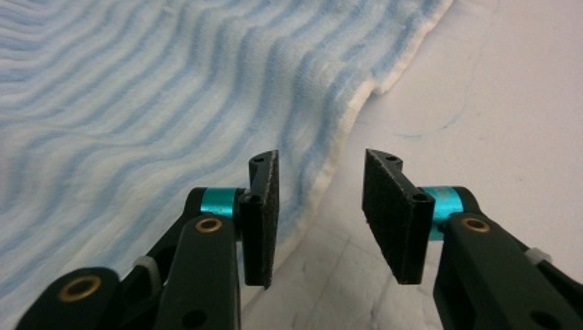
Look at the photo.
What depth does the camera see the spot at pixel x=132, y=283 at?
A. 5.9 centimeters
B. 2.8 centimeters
A.
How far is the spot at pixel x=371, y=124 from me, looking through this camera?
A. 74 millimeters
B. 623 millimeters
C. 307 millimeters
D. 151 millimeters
D.
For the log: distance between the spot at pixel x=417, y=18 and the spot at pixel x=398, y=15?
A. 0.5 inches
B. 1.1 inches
A.
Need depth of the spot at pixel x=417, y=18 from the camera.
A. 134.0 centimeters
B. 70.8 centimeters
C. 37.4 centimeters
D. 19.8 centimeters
D.
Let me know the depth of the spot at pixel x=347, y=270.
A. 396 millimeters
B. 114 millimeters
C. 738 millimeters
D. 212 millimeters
B.
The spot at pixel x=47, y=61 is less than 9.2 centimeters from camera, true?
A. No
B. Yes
A.
